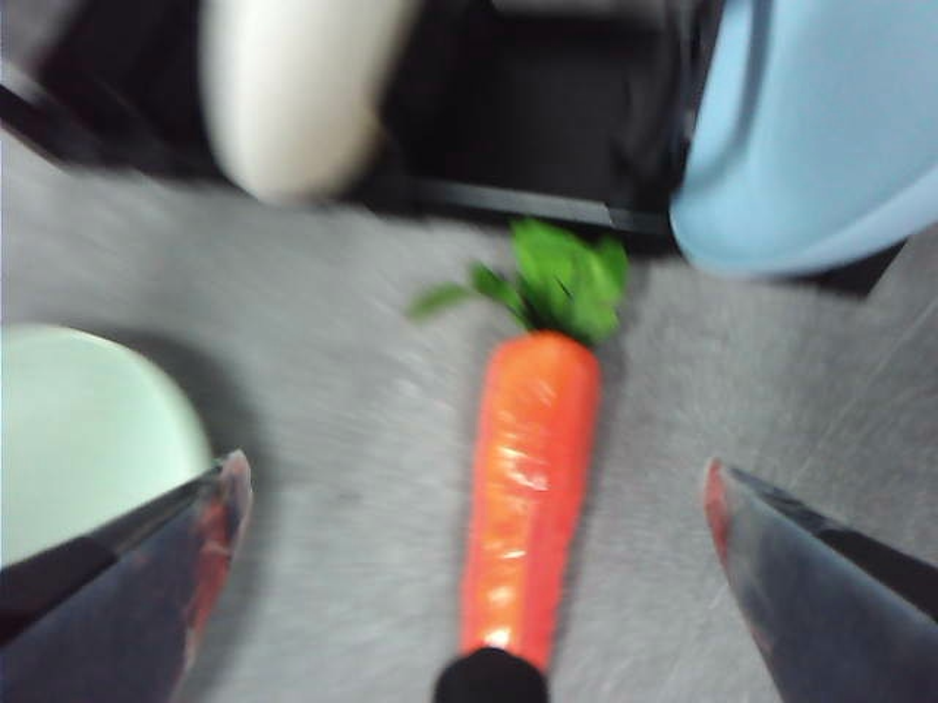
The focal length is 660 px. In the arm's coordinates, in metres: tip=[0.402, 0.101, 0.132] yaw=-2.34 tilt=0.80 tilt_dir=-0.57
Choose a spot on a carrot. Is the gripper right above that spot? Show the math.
Carrot: pixel (543, 381)
Spot straight below the gripper: (527, 536)
Offset right in the picture ≈ 0.006 m
Offset up in the picture ≈ 0.048 m
Picture right, in the arm's axes = (cos(yaw), sin(yaw)) = (cos(-2.34), sin(-2.34)) = (-0.696, -0.718)
Picture up, in the arm's axes = (-sin(yaw), cos(yaw)) = (0.718, -0.696)
Move = offset right × picture right + offset up × picture up = 0.006 × (-0.696, -0.718) + 0.048 × (0.718, -0.696) = (0.030, -0.038) m
Goal = tip + move = (0.402, 0.101) + (0.030, -0.038) = (0.432, 0.063) m
Distance to move = √(0.030² + (-0.038)²) = 0.048 m
Lined up (within 0.02 m)? 0.048 ≥ 0.02, so no
